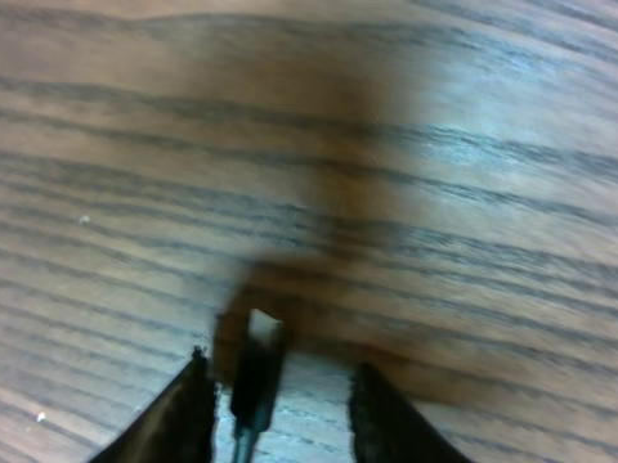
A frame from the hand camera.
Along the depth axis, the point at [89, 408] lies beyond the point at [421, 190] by 2 cm.
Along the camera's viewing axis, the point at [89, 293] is 10 cm out.
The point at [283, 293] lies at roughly 10 cm from the camera.
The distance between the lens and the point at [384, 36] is 8 cm.
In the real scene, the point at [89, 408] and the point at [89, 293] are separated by 3 cm, point to point.
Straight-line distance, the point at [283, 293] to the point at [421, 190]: 4 cm.
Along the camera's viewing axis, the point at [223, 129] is 9 cm out.
